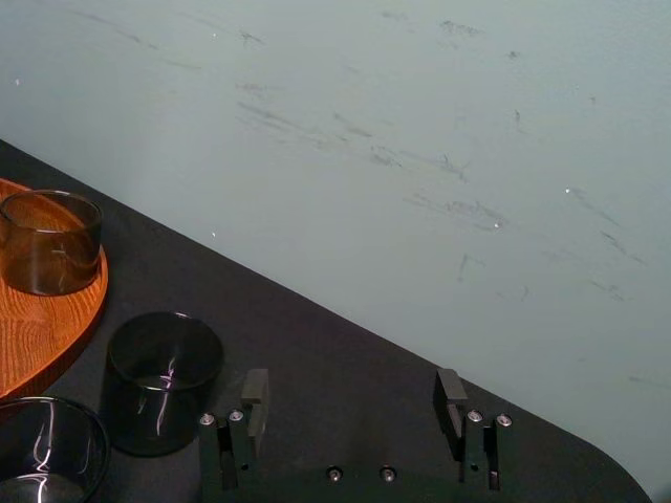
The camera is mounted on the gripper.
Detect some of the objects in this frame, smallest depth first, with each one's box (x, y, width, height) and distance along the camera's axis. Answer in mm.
dark glass cup: [0, 397, 110, 106]; 207 mm
round wooden tray: [0, 178, 108, 222]; 280 mm
dark glass cup: [101, 312, 123, 145]; 284 mm
dark glass cup: [0, 191, 102, 105]; 293 mm

